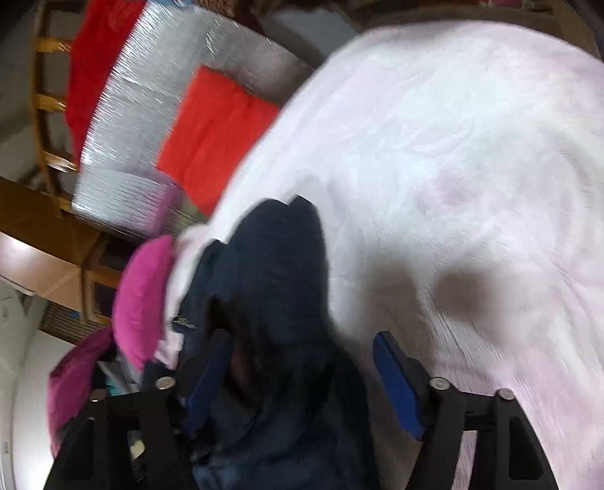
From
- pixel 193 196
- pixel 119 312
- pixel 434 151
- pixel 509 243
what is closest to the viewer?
pixel 509 243

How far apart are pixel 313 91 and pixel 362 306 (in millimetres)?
423

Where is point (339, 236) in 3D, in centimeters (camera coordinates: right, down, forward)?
(3.1, -0.7, 20.6)

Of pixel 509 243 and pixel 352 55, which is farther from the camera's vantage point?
pixel 352 55

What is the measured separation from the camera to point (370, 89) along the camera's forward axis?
0.253 meters

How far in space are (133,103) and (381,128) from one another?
2.812 feet

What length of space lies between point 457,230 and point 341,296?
3.74 inches

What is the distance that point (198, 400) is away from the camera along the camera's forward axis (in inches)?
2.58

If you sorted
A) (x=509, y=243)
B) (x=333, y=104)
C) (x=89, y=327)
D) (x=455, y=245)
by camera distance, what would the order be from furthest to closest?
(x=89, y=327) > (x=333, y=104) > (x=455, y=245) > (x=509, y=243)

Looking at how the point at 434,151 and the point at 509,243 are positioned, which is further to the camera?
the point at 434,151

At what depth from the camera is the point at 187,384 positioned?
0.220ft

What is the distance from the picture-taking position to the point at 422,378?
7.2 cm

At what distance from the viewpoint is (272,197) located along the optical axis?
0.355 metres

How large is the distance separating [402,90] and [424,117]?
0.061m

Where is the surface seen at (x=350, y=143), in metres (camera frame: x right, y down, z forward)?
(0.051, -0.109, 0.246)

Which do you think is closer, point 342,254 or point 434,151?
point 434,151

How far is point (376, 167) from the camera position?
0.659ft

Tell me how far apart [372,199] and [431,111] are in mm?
96

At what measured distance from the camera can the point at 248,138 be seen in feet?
1.985

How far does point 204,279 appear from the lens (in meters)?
0.330

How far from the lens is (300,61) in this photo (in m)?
0.668

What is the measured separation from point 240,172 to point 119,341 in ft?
1.947

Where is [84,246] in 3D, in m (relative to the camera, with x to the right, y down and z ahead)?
(-0.959, -0.022, 0.790)
